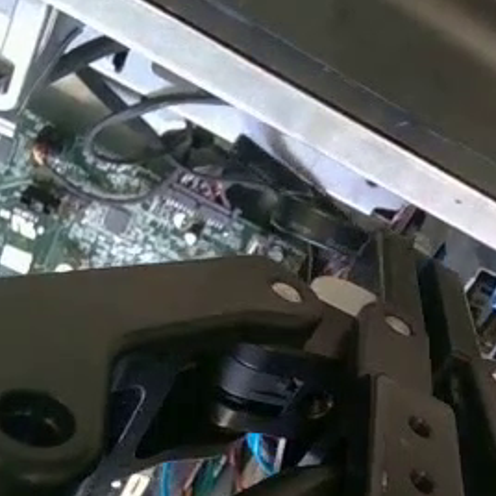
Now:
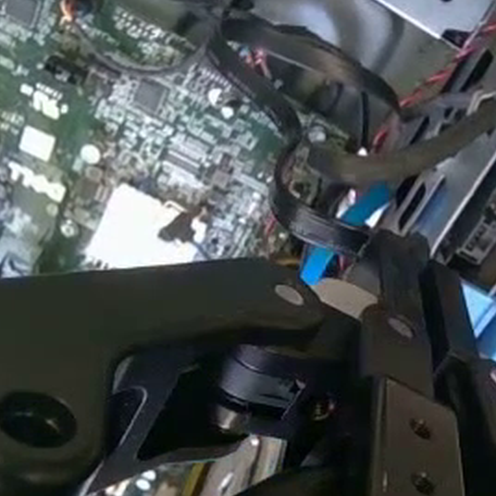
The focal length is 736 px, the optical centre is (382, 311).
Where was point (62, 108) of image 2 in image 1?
[38, 229]
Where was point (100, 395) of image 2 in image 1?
on the gripper
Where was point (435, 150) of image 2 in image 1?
hidden
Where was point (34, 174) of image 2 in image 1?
hidden
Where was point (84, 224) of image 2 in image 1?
hidden
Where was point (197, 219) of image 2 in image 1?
hidden
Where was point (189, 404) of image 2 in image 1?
on the gripper
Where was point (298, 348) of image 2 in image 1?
on the gripper
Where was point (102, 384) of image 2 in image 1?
on the gripper
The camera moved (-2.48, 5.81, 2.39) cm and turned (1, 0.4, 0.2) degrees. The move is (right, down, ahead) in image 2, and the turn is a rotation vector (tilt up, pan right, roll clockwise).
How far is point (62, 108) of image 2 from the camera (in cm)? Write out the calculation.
In image 1: (38, 229)
Lens distortion: small
Without the rotation = (38, 229) rotated by (-1, -0.4, -0.2) degrees = (32, 243)
Parallax in y = 243 - 108 = 135 px
Pixels from centre = 243 - 311 = -68 px
Depth = (focal length · move down - pixels from centre · move ahead) / parallax = (736 · 5.81 - (-68) · 2.39) / 135 = (4276.16 - (-162.52)) / 135 = 4438.68 / 135 = 32.9 cm
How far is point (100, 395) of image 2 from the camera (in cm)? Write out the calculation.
In image 1: it moves with the camera, so can't triangulate
Depth ≈ 7.6 cm
